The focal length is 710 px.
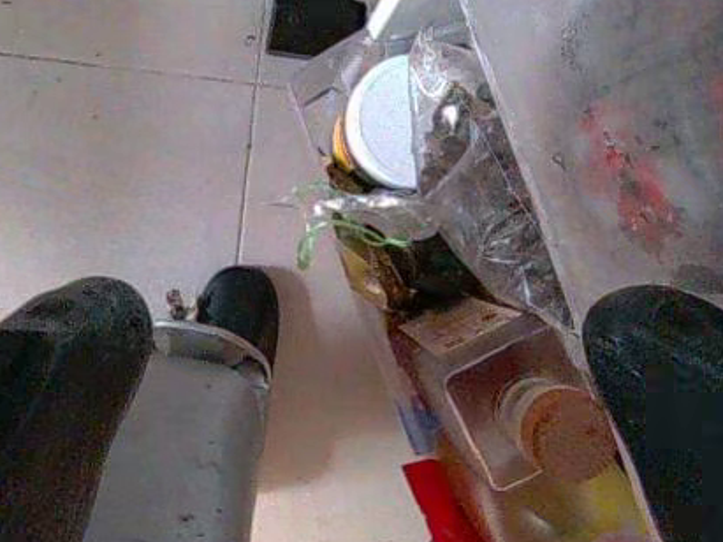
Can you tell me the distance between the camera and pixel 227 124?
0.599 metres

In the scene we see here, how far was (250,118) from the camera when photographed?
23.64 inches

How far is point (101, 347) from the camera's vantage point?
8.3 cm

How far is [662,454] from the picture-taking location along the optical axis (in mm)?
86

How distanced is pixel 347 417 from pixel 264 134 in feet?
0.848

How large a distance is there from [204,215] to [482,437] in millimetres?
331

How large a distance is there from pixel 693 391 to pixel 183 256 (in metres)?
0.562

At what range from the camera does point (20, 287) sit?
58.9 cm

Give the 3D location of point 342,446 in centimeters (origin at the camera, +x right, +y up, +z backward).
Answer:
(-1.8, -15.5, -63.9)

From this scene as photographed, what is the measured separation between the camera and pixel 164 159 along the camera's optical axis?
59.7 centimetres

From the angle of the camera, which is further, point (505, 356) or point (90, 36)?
point (90, 36)

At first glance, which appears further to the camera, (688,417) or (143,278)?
(143,278)

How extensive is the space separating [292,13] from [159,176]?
0.583 ft

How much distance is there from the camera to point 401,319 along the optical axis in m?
0.486

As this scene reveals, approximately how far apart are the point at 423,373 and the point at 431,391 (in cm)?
1.3

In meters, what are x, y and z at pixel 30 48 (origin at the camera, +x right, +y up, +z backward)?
(-0.274, 0.184, -0.565)

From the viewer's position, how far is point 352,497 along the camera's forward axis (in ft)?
2.111

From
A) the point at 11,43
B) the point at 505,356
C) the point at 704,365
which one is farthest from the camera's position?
the point at 11,43

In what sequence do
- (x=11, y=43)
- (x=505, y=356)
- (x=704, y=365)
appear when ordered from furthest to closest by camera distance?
1. (x=11, y=43)
2. (x=505, y=356)
3. (x=704, y=365)

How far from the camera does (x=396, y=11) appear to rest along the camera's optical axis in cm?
52.3

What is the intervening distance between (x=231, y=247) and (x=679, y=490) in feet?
1.820

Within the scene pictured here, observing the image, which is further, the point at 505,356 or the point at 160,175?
the point at 160,175

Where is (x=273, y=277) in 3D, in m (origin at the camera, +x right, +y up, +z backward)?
(-0.077, -0.005, -0.621)
